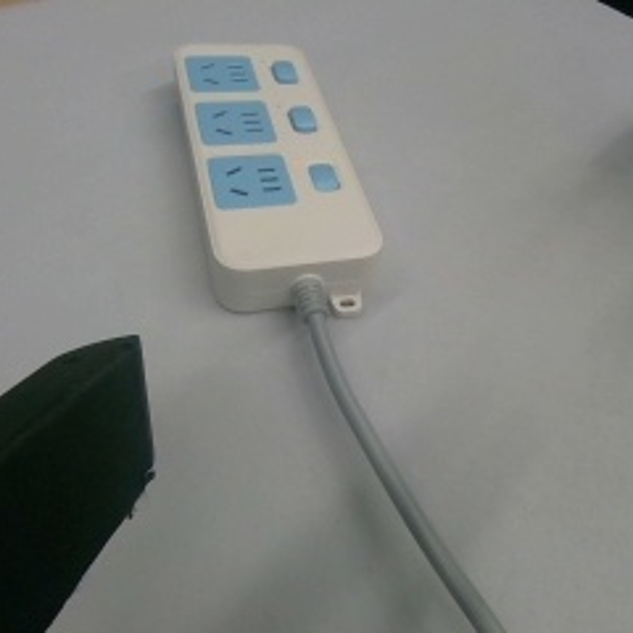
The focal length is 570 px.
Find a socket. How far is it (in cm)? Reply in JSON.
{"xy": [233, 122], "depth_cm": 27.4}
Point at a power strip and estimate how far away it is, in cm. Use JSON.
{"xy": [291, 222], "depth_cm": 24.0}
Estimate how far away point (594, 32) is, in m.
0.467
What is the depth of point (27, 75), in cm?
31.1
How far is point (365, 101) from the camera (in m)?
0.353
